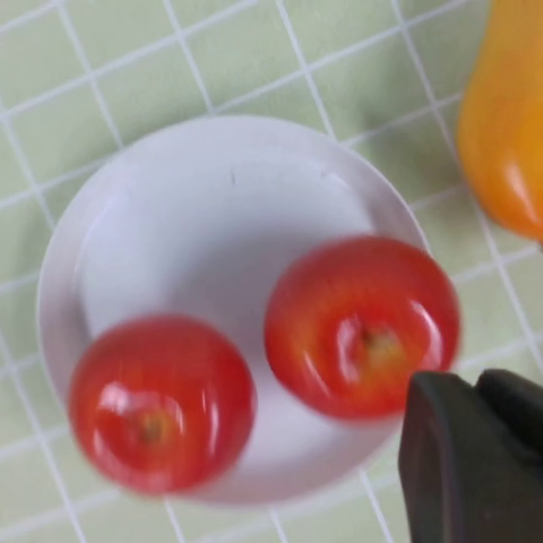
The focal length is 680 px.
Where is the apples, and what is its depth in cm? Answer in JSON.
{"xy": [162, 401], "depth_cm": 26.9}
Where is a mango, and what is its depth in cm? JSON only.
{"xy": [518, 125], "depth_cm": 26.7}
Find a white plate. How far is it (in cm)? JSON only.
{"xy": [207, 215], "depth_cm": 33.8}
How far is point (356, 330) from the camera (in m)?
0.257
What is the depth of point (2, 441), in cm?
36.0
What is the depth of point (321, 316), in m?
0.260
